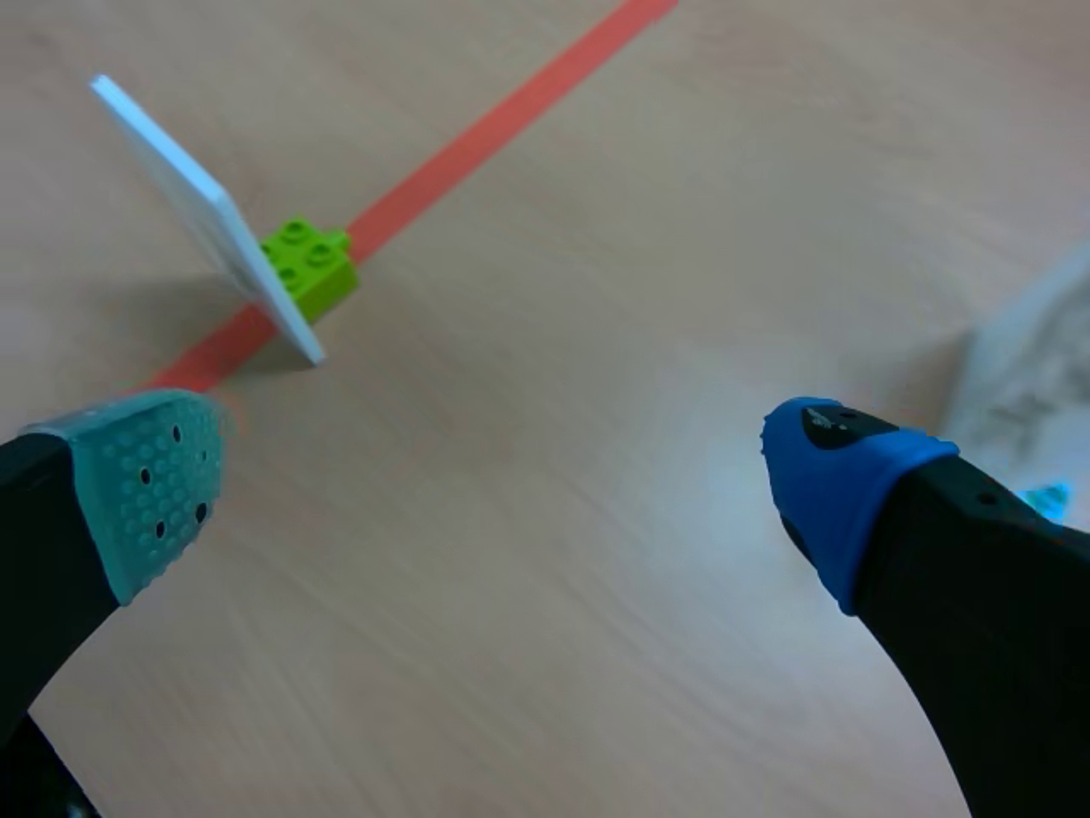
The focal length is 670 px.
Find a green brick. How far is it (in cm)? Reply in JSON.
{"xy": [312, 263], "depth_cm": 26.3}
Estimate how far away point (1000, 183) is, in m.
0.298
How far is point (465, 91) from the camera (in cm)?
32.3
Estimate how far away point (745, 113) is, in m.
0.314
